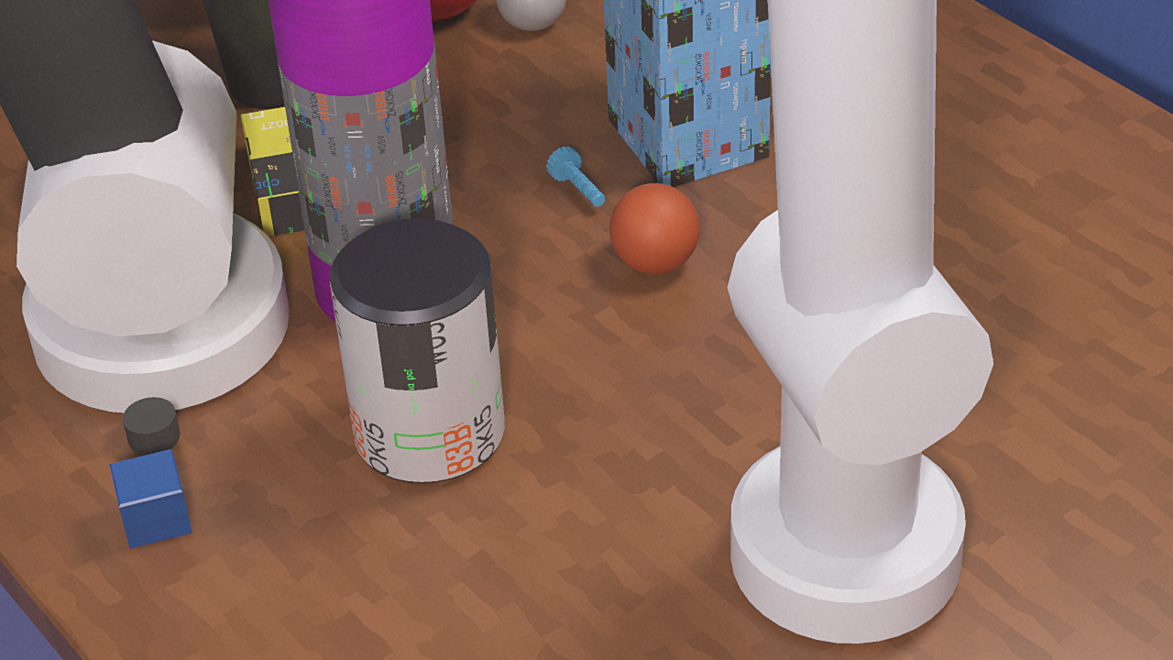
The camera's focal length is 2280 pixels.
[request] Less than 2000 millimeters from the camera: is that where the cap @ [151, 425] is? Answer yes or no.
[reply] Yes
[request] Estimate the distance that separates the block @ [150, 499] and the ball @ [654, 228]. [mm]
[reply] About 293 millimeters
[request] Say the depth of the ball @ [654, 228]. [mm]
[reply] About 1168 millimeters
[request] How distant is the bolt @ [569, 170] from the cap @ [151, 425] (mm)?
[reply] About 281 millimeters
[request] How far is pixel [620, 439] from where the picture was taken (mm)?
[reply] About 1110 millimeters
